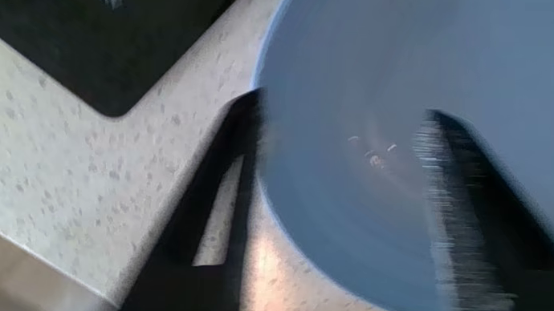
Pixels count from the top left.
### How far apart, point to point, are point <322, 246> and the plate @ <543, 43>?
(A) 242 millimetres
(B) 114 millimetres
B

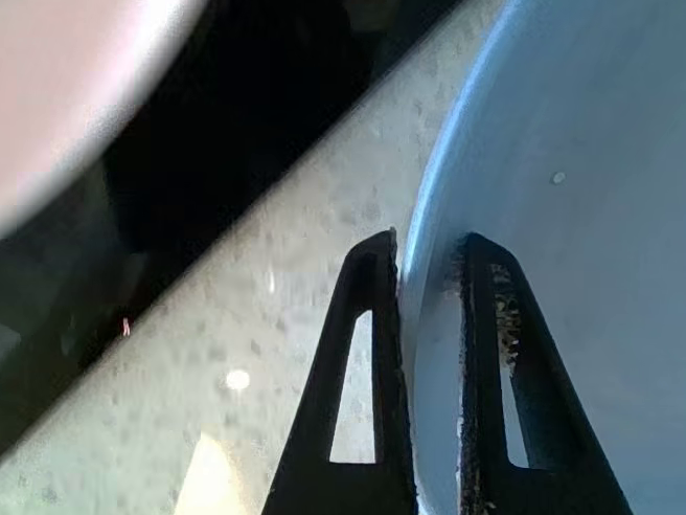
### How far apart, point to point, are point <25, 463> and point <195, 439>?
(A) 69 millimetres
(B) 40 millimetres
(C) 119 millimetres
B

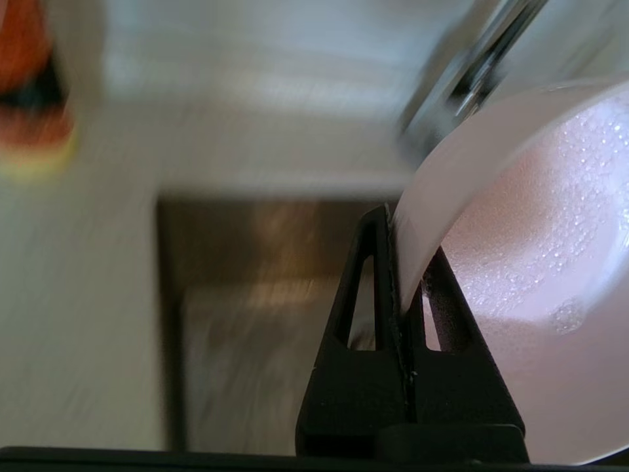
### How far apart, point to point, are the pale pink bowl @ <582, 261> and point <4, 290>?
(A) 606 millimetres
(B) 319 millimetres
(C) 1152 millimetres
B

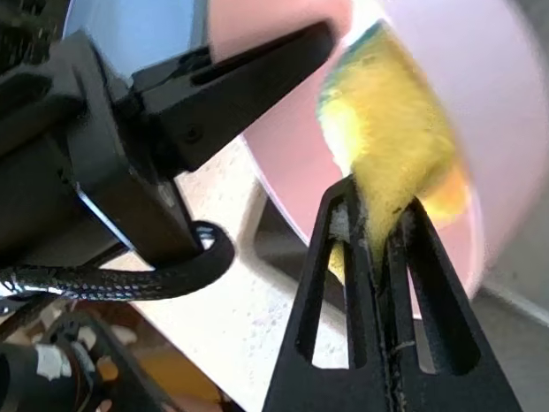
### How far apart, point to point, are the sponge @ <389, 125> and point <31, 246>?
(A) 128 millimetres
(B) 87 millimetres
A

